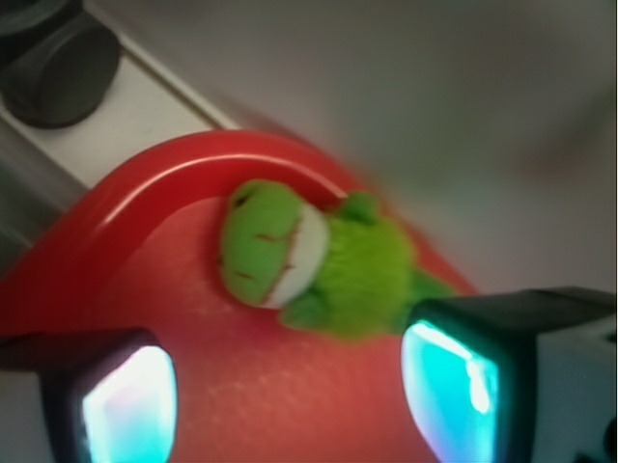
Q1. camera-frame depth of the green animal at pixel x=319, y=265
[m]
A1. 0.087 meters

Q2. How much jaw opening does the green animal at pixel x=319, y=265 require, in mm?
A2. 40 millimeters

